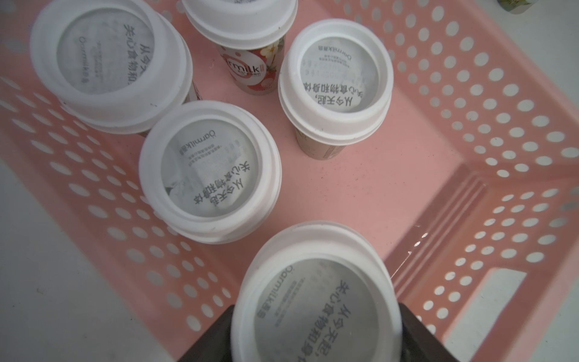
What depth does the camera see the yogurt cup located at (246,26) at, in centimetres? 12.6 cm
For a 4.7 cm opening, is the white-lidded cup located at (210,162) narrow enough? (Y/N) N
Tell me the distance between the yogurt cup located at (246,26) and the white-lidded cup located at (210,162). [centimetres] 8.4 cm
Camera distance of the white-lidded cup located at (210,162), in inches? 4.5 in
